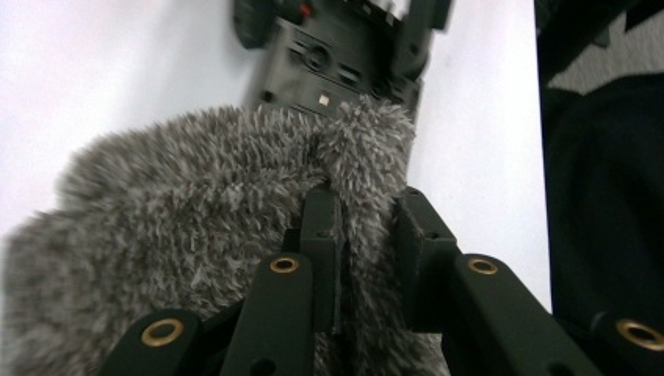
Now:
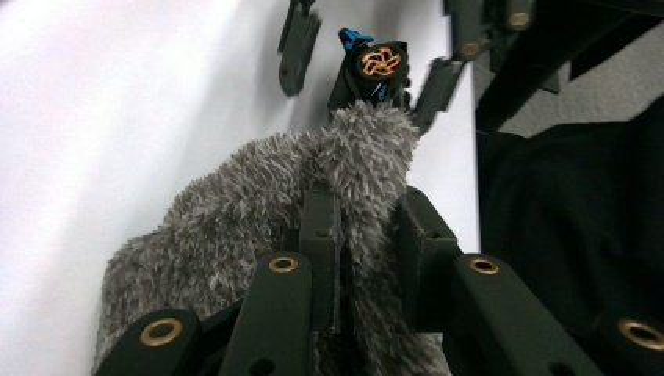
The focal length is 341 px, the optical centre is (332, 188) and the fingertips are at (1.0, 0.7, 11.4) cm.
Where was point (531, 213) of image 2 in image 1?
[596, 177]
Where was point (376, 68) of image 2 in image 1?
out of view
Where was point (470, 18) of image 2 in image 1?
out of view
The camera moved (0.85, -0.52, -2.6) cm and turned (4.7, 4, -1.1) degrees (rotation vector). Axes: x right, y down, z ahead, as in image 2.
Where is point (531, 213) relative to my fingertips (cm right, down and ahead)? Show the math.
In image 1: (596, 177)
Lens distortion: small
With the camera's turn undone = (596, 177) rotated by (-4.7, -4, 1.1) degrees = (560, 209)
Disparity in x = 560 - 531 = 29 px
Pixels from centre = 560 - 332 = 228 px
Depth = (focal length · move right - pixels from centre · move ahead) / disparity = (341 · 0.85 - 228 · (-2.6)) / 29 = (289.85 - (-592.8)) / 29 = 882.65 / 29 = 30.4 cm
Right of the camera ≈ 17.9 cm
Down from the camera ≈ 2.3 cm
Offset = (right, down, depth) - fingertips = (17.9, 2.3, 30.4) - (1.0, 0.7, 11.4) = (16.9, 1.6, 19.0) cm
Would closing now pinch that exact spot? no
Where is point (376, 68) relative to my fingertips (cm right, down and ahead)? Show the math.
In image 1: out of view, so can't triangulate
Depth ≈ 14.2 cm
Right of the camera = (x - centre x) · depth / focal length = (376 - 332) · 14.2 / 341 = 1.8 cm
Down from the camera = (y - centre y) · depth / focal length = (68 - 188) · 14.2 / 341 = -5.0 cm
Offset = (right, down, depth) - fingertips = (1.8, -5.0, 14.2) - (1.0, 0.7, 11.4) = (0.8, -5.7, 2.8) cm
Would closing now pinch that exact spot? no
